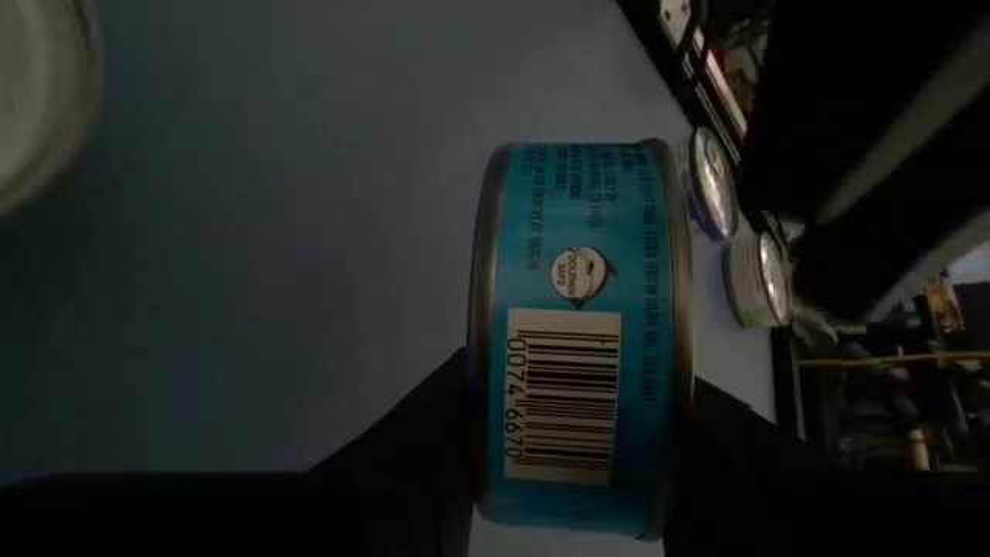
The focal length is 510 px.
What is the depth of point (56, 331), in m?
0.102
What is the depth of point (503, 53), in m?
0.248
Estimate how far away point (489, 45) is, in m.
0.239
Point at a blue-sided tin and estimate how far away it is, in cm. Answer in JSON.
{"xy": [579, 334], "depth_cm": 7.7}
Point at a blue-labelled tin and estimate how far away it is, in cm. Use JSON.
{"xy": [703, 161], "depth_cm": 35.7}
